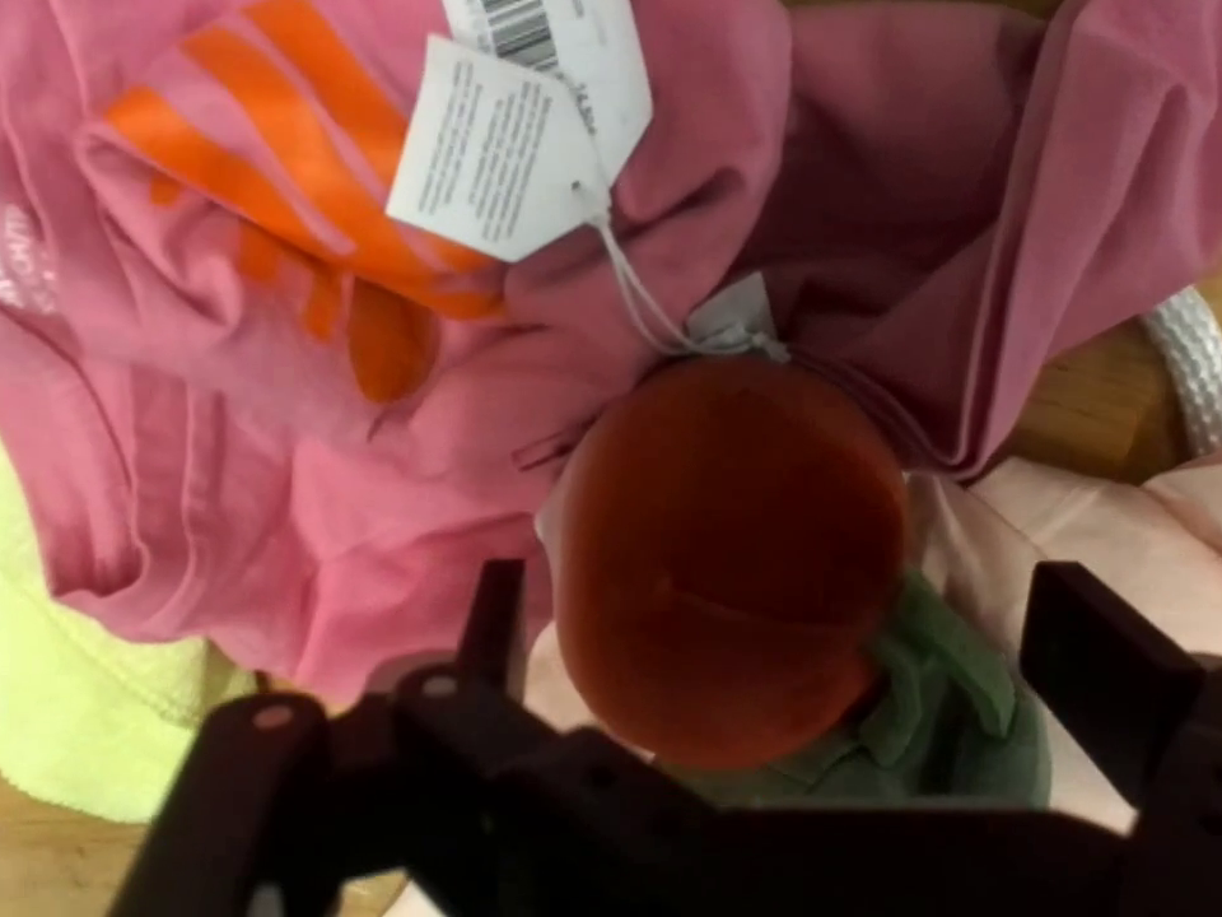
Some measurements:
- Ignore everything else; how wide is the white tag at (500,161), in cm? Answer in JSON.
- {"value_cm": 4}
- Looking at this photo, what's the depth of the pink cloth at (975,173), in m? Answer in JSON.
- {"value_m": 0.20}
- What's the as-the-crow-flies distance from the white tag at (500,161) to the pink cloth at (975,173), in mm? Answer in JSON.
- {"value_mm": 106}
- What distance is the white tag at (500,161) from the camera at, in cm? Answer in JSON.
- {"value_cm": 17}
